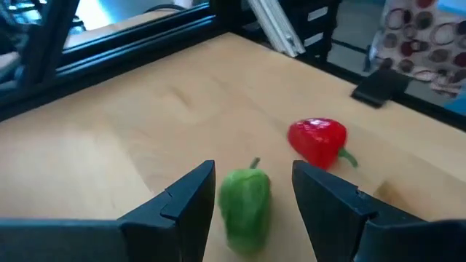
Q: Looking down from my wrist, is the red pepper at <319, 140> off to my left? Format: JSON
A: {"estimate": false}
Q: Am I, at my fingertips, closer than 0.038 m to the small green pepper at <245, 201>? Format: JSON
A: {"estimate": true}
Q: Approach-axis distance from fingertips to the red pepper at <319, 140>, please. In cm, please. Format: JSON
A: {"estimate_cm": 2.5}
